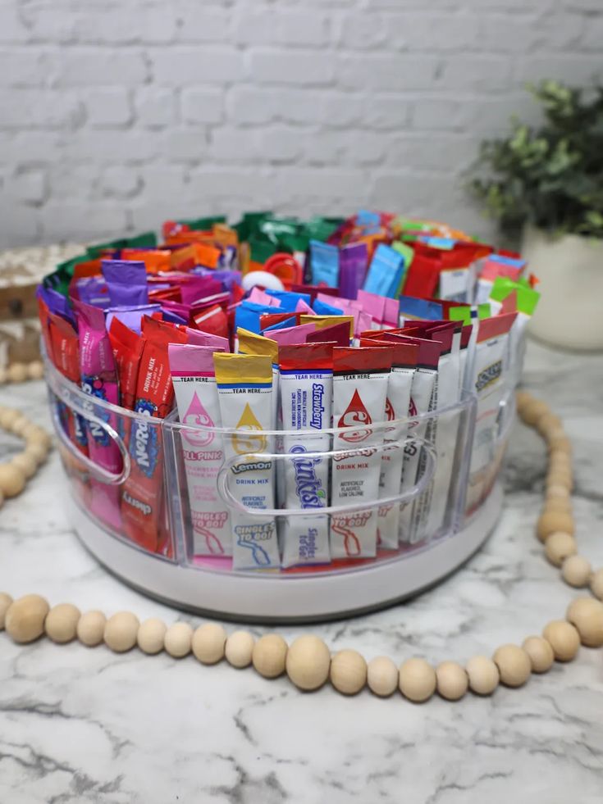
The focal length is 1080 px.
- how wide the white packet seen at column 302, row 469 is? No need to be exact.
- approximately 2 centimetres
- how wide the blue packet seen at column 385, row 272 is? No need to be exact.
- approximately 2 centimetres
- how big is the drink mix packet seen at column 149, row 439 lengthwise
No need to be exact.
- approximately 12 centimetres
- would the wooden bead seen at column 308, row 662 be more than 5.5 centimetres across
- no
- So how long's the clear acrylic organizer bin seen at column 272, row 558? No need to be exact.
- approximately 24 centimetres
- The white packet seen at column 302, row 469, length end to end? No need to be exact.
- approximately 11 centimetres
- What does the pink packet seen at column 107, row 392 measure lengthwise? No need to be exact.
- approximately 12 centimetres
